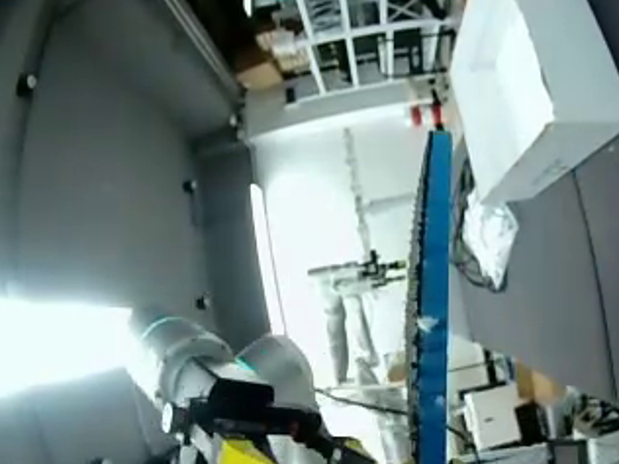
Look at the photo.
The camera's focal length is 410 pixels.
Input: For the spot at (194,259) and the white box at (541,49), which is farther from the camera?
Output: spot at (194,259)
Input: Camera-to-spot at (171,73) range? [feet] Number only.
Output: 13.3
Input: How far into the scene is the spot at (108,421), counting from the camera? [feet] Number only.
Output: 8.4
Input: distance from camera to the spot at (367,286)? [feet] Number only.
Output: 6.0
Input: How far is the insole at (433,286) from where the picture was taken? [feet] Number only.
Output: 0.3
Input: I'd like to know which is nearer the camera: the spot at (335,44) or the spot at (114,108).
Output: spot at (114,108)
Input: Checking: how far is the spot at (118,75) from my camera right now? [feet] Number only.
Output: 11.1
